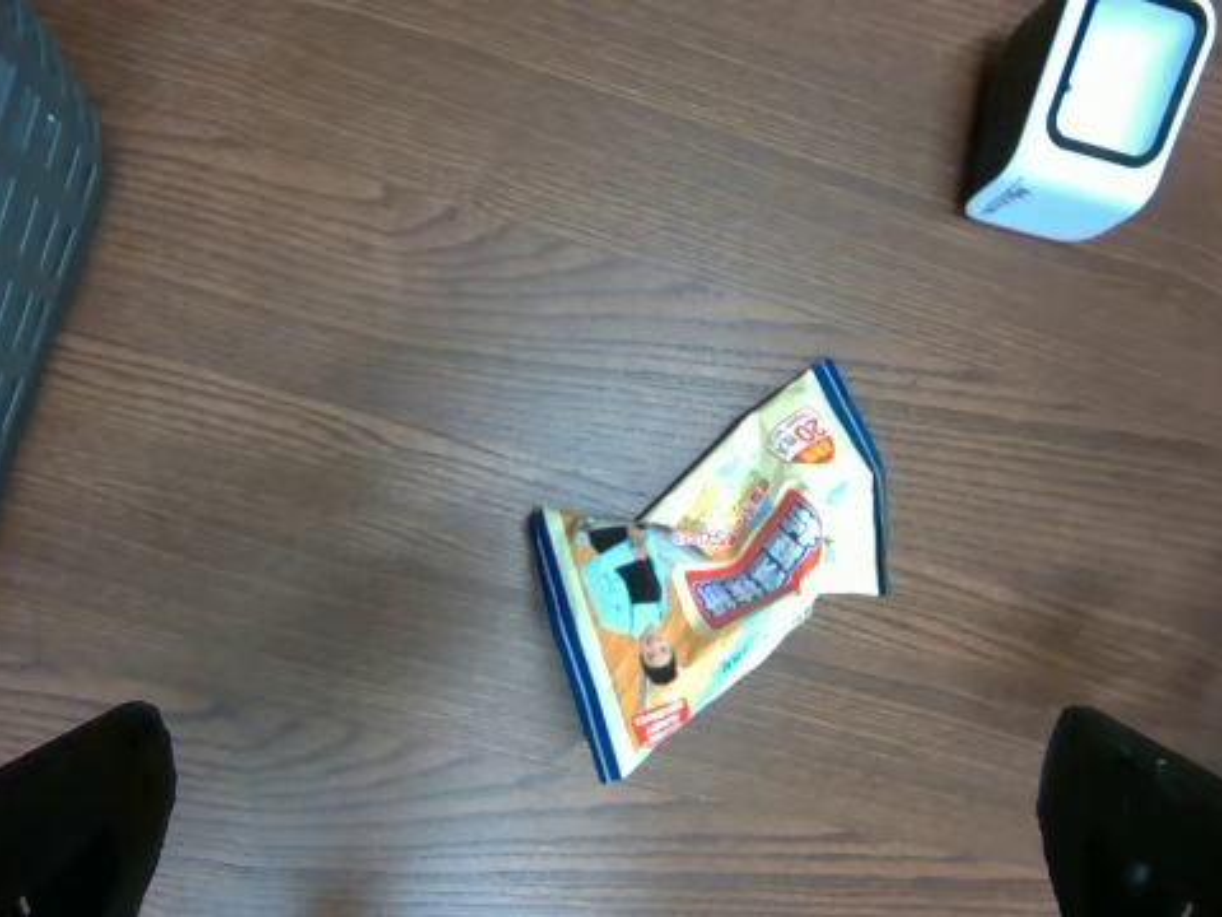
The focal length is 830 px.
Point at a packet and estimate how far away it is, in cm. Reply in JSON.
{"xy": [683, 587], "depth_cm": 41.6}
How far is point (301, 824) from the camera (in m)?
0.427
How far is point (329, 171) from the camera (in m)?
0.440
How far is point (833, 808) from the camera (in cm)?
47.7
